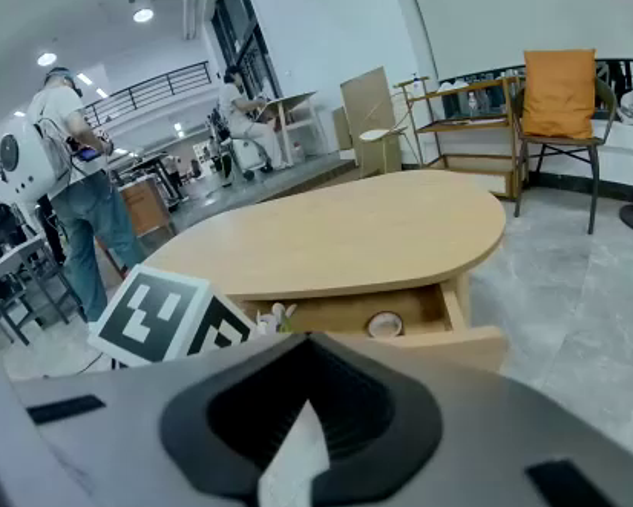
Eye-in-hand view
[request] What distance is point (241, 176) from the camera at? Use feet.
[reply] 9.3
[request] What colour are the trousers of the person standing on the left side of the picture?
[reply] The trousers of the person standing on the left are blue.
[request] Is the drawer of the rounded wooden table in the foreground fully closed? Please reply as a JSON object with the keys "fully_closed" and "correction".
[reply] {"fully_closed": false, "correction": "The drawer of the rounded wooden table is open."}
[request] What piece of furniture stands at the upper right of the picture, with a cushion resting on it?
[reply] A chair
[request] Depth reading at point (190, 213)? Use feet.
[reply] 6.8
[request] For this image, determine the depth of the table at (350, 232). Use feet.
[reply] 1.5
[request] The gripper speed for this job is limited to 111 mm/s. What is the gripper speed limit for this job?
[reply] 111 mm/s
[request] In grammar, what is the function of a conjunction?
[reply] A conjunction joins words, phrases or clauses together.
